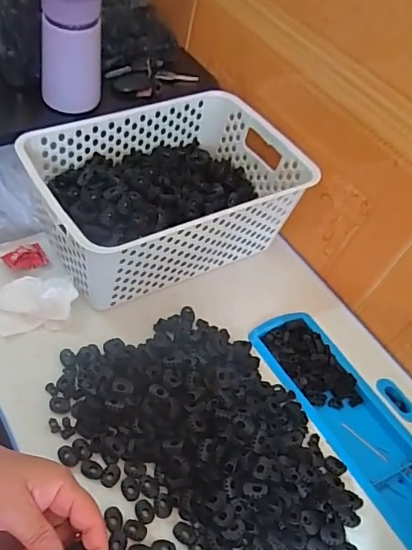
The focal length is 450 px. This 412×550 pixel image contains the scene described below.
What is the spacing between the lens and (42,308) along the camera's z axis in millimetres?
493

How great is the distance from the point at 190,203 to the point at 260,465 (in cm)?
33.5

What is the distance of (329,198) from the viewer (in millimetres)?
625

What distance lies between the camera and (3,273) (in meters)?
0.532

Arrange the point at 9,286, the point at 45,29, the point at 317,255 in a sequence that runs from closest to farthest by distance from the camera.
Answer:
the point at 9,286 < the point at 45,29 < the point at 317,255

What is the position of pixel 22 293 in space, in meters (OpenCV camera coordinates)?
(-0.217, 0.023, 0.508)

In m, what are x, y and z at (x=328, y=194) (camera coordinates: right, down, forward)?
(0.137, -0.083, 0.623)

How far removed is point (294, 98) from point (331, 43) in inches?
3.84

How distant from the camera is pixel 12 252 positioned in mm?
554

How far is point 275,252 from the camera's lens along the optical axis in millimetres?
678

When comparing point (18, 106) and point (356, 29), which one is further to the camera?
point (18, 106)

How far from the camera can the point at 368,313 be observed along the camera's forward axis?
2.020ft

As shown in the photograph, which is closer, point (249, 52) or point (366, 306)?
point (366, 306)

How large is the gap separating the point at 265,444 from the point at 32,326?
28.8 cm

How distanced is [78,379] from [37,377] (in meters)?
0.055

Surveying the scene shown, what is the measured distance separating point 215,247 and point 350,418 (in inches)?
9.86

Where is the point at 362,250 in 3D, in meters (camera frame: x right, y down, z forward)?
(0.176, -0.016, 0.607)

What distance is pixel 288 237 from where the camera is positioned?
683 mm

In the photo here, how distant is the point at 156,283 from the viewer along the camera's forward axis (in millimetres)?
553

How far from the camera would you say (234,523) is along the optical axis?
37.1 centimetres

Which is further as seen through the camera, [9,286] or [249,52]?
[249,52]

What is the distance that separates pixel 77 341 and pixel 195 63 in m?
0.472

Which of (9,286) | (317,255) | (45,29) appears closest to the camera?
(9,286)
